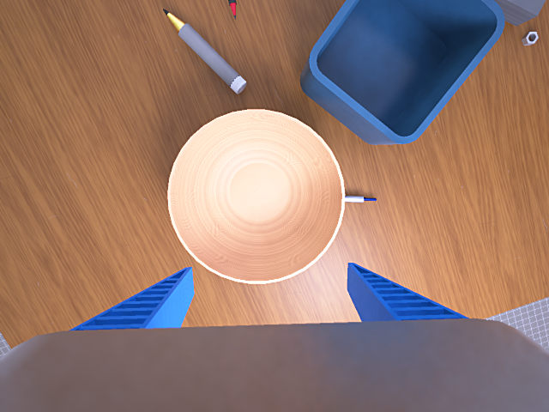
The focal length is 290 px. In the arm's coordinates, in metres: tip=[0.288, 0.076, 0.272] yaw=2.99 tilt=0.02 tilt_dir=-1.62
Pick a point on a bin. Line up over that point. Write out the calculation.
Bin: at (397, 63)
Where the gripper would land: (269, 197)
Error right in the image ~ 0.159 m
Error up in the image ~ 0.159 m
Image right, in the arm's axes = (cos(yaw), sin(yaw)) = (cos(2.99), sin(2.99)) = (-0.989, 0.151)
Image up, in the arm's axes = (-sin(yaw), cos(yaw)) = (-0.151, -0.989)
Move = error right * image right + error up * image up = 0.159 * (-0.989, 0.151) + 0.159 * (-0.151, -0.989) = (-0.181, -0.133) m
Goal = tip + move = (0.288, 0.076) + (-0.181, -0.133) = (0.107, -0.057) m
Distance to move = sqrt((-0.181)**2 + (-0.133)**2) = 0.225 m
Lined up already (within 0.02 m)? 0.225 >= 0.02, so no
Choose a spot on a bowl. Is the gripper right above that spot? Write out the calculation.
Bowl: at (256, 196)
Where the gripper would land: (269, 197)
Error right in the image ~ -0.016 m
Error up in the image ~ 0.001 m
Image right, in the arm's axes = (cos(yaw), sin(yaw)) = (cos(2.99), sin(2.99)) = (-0.989, 0.151)
Image up, in the arm's axes = (-sin(yaw), cos(yaw)) = (-0.151, -0.989)
Move = error right * image right + error up * image up = -0.016 * (-0.989, 0.151) + 0.001 * (-0.151, -0.989) = (0.016, -0.003) m
Goal = tip + move = (0.288, 0.076) + (0.016, -0.003) = (0.304, 0.073) m
Distance to move = sqrt(0.016**2 + (-0.003)**2) = 0.016 m
Lined up (within 0.02 m)? 0.016 < 0.02, so yes
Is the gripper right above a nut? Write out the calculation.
Nut: at (533, 38)
Where the gripper would land: (269, 197)
Error right in the image ~ 0.320 m
Error up in the image ~ 0.184 m
Image right, in the arm's axes = (cos(yaw), sin(yaw)) = (cos(2.99), sin(2.99)) = (-0.989, 0.151)
Image up, in the arm's axes = (-sin(yaw), cos(yaw)) = (-0.151, -0.989)
Move = error right * image right + error up * image up = 0.320 * (-0.989, 0.151) + 0.184 * (-0.151, -0.989) = (-0.344, -0.134) m
Goal = tip + move = (0.288, 0.076) + (-0.344, -0.134) = (-0.056, -0.058) m
Distance to move = sqrt((-0.344)**2 + (-0.134)**2) = 0.369 m
Lined up (within 0.02 m)? 0.369 >= 0.02, so no
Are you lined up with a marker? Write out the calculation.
Marker: at (208, 53)
Where the gripper would land: (269, 197)
Error right in the image ~ -0.065 m
Error up in the image ~ 0.168 m
Image right, in the arm's axes = (cos(yaw), sin(yaw)) = (cos(2.99), sin(2.99)) = (-0.989, 0.151)
Image up, in the arm's axes = (-sin(yaw), cos(yaw)) = (-0.151, -0.989)
Move = error right * image right + error up * image up = -0.065 * (-0.989, 0.151) + 0.168 * (-0.151, -0.989) = (0.039, -0.176) m
Goal = tip + move = (0.288, 0.076) + (0.039, -0.176) = (0.327, -0.100) m
Distance to move = sqrt(0.039**2 + (-0.176)**2) = 0.180 m
Lined up (within 0.02 m)? 0.180 >= 0.02, so no
